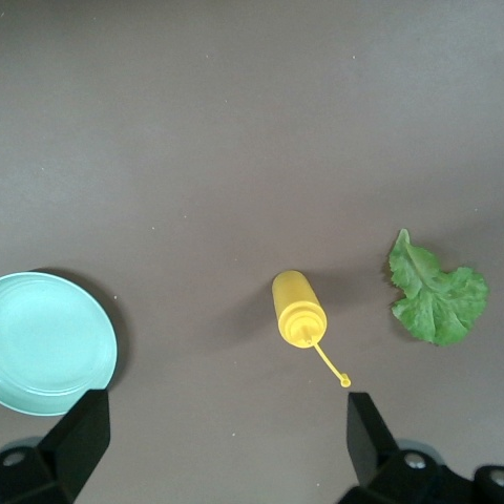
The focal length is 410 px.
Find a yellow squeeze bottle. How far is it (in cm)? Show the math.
Pixel: (301, 317)
Edge pixels: (285, 340), (326, 325)
Span in the image = √((326 - 285)² + (340 - 325)²) = 44 px
Actual span ≈ 4.3 cm
Depth = focal length · actual span / span in the image = 410 · 4.3 / 44 = 40.1 cm
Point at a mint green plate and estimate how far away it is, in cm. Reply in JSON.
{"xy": [38, 340], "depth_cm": 53.7}
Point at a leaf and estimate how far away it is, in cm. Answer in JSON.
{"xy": [441, 305], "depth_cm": 53.8}
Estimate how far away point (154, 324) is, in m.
0.542
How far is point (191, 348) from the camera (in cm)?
55.1
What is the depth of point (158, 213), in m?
0.511
